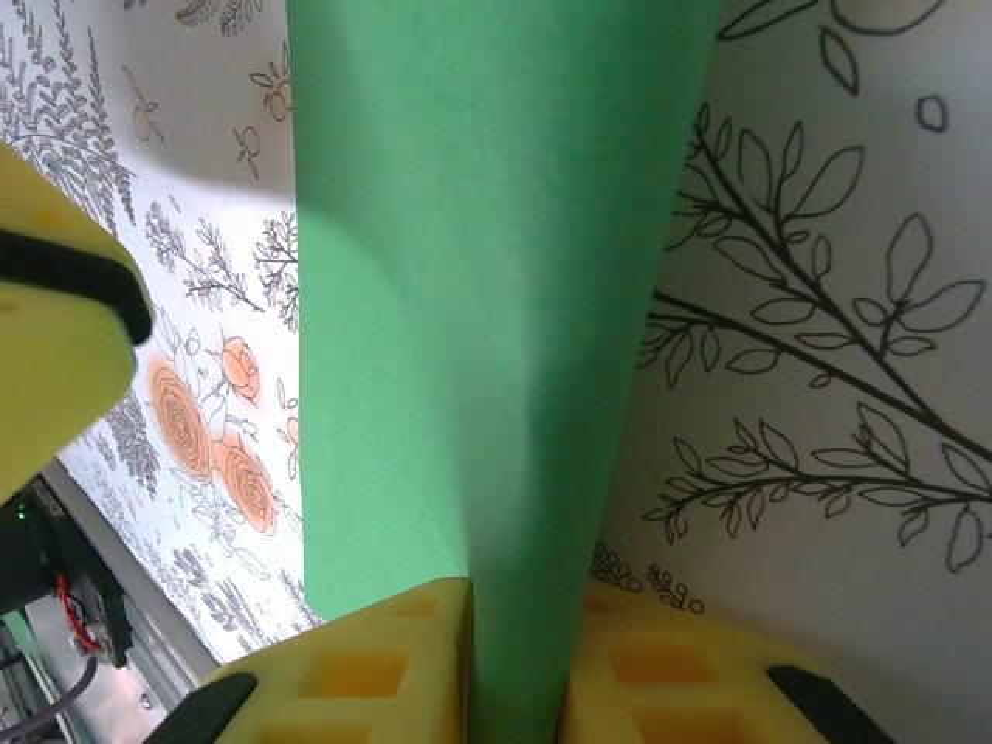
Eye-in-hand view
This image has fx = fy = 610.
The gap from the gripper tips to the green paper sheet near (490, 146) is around 6.6 centimetres.
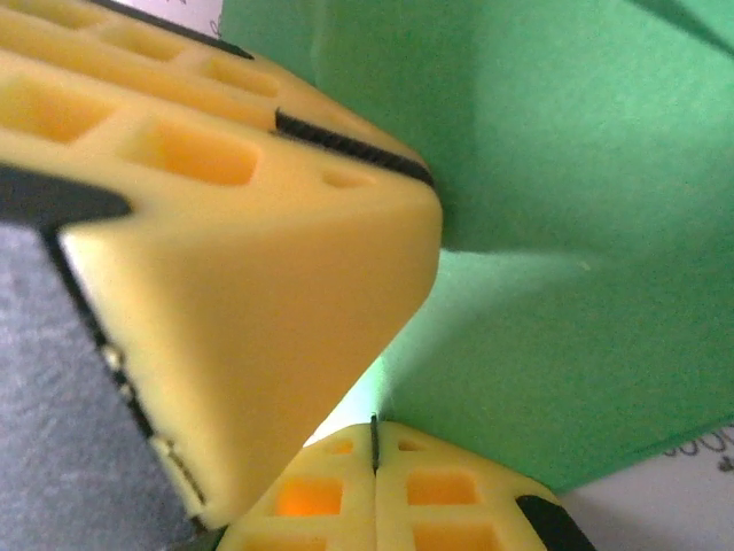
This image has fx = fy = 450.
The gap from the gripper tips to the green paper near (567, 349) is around 5.0 centimetres.
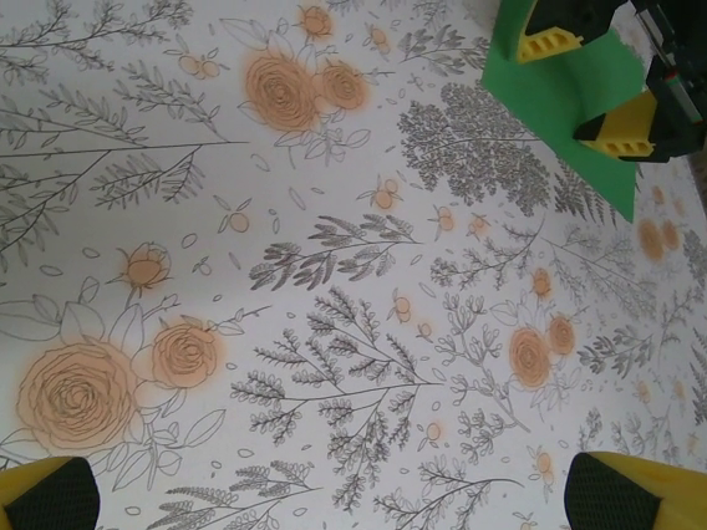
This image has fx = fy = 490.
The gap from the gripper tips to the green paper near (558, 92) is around 41.1 centimetres.
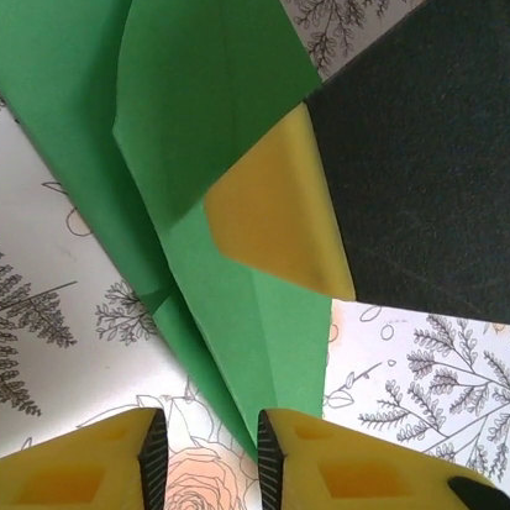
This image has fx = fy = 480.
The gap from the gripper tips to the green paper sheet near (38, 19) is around 10.9 centimetres.
